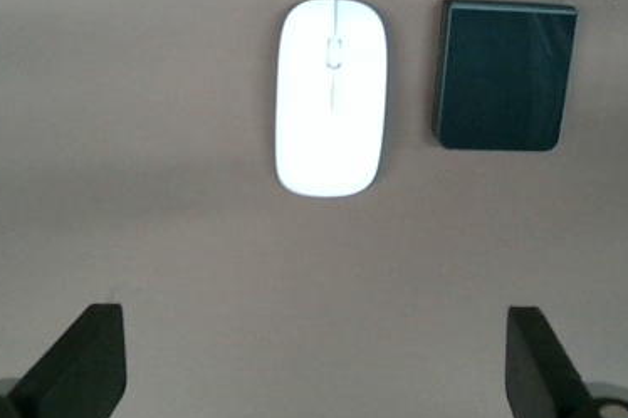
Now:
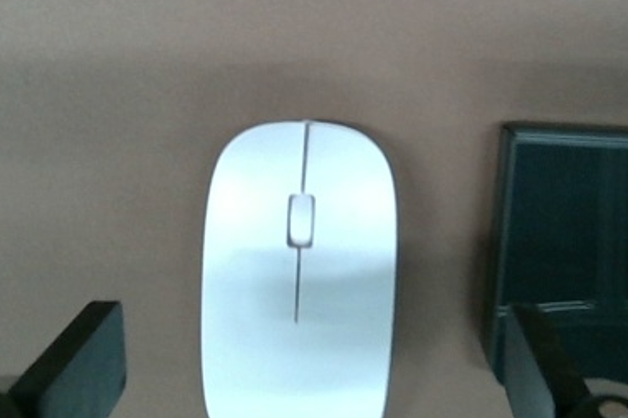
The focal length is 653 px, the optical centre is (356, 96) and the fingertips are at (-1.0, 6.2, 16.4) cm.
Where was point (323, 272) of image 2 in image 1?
[346, 83]
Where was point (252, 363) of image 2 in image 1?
[306, 136]
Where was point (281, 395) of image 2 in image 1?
[322, 155]
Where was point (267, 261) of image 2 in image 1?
[315, 76]
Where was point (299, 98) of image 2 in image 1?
out of view
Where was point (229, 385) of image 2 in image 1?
[293, 149]
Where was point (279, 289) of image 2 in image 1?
[322, 93]
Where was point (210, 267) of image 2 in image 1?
[281, 80]
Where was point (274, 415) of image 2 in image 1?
[317, 168]
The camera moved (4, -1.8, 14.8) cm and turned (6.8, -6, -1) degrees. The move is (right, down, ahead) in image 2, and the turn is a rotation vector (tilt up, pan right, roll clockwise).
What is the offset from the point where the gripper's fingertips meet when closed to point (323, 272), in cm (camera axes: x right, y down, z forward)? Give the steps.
Match in image 1: (346, 83)
Lens distortion: small
With the camera's turn undone = (346, 83) rotated by (-6.8, 6, 1) degrees = (414, 161)
Disparity in y = 161 − 272 = -111 px
Pixels from centre = 161 − 96 = 65 px
Depth = (focal length × move down − pixels from centre × move ahead) / disparity = (653 × (-1.8) − 65 × 14.8) / (-111) = (-1175.4 − 962) / (-111) = -2137.4 / (-111) = 19.3 cm
Right of the camera = (x − centre x) × depth / focal length = (323 − 356) × 19.3 / 653 = -1.0 cm
Down from the camera = (y − centre y) × depth / focal length = (272 − 96) × 19.3 / 653 = 5.2 cm
Offset = (right, down, depth) − fingertips = (-1.0, 5.2, 19.3) − (-1.0, 6.2, 16.4) = (0.0, -1.0, 2.9) cm
Between the fingers? no
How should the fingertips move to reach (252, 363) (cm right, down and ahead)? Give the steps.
Match in image 1: (306, 136)
Lens distortion: small
With the camera's turn undone = (306, 136) rotated by (-6.8, 6, 1) degrees = (373, 214)
Disparity in y = 214 − 363 = -149 px
Pixels from centre = 214 − 96 = 118 px
Depth = (focal length × move down − pixels from centre × move ahead) / disparity = (653 × (-1.8) − 118 × 14.8) / (-149) = (-1175.4 − 1746.4) / (-149) = -2921.8 / (-149) = 19.6 cm
Right of the camera = (x − centre x) × depth / focal length = (252 − 356) × 19.6 / 653 = -3.1 cm
Down from the camera = (y − centre y) × depth / focal length = (363 − 96) × 19.6 / 653 = 8.0 cm
Offset = (right, down, depth) − fingertips = (-3.1, 8.0, 19.6) − (-1.0, 6.2, 16.4) = (-2.1, 1.8, 3.2) cm
Between the fingers? no
